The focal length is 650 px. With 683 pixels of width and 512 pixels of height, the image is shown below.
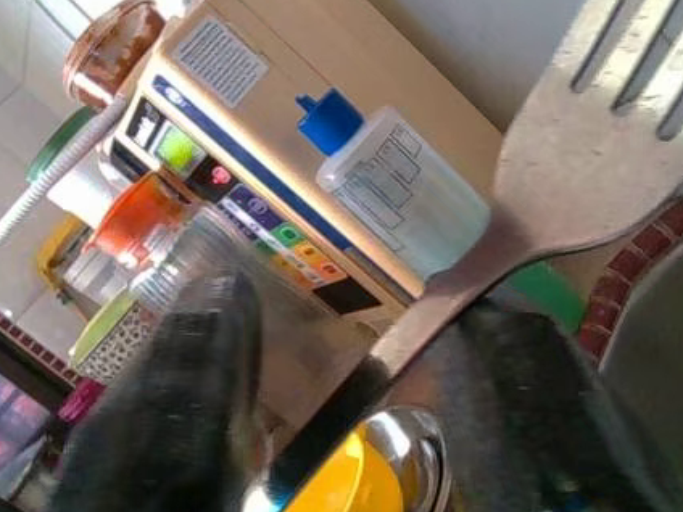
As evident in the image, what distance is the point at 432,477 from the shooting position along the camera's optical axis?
1.163 feet

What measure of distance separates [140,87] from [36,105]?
0.67 metres

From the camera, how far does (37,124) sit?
3.163 feet

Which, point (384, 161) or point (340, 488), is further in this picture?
point (340, 488)

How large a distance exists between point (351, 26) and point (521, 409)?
40.7 cm

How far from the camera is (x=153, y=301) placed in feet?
1.60

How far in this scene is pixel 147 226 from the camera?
0.45m

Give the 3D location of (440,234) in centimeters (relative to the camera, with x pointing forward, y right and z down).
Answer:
(36.0, 5.3, -1.2)

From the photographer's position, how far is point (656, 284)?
0.39 meters

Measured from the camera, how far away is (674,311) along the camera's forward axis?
0.39 metres

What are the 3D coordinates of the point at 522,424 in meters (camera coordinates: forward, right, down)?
(0.069, 0.019, 0.018)

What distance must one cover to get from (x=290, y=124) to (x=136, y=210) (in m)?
0.14

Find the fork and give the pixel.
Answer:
(617, 116)

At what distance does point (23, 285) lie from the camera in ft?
3.04

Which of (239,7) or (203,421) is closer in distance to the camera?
(203,421)

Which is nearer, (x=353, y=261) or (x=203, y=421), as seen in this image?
(x=203, y=421)

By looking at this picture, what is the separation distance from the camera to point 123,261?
0.47m

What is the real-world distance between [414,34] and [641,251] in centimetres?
22.9
